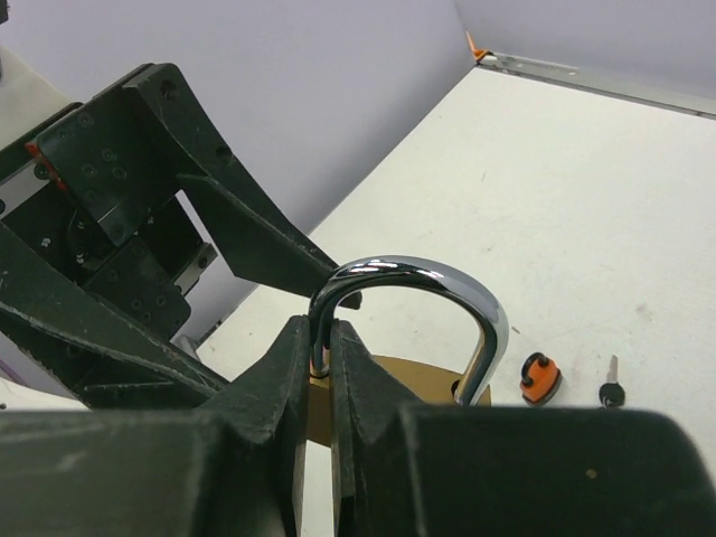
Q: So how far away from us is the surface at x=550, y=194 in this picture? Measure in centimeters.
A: 65.8 centimeters.
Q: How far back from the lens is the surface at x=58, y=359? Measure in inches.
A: 6.4 inches.
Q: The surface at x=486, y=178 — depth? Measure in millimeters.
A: 725 millimeters.
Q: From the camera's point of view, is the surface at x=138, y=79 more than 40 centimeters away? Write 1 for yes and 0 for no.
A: 0
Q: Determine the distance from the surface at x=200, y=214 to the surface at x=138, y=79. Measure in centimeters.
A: 5.8 centimeters.
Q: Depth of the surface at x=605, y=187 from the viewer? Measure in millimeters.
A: 627 millimeters.
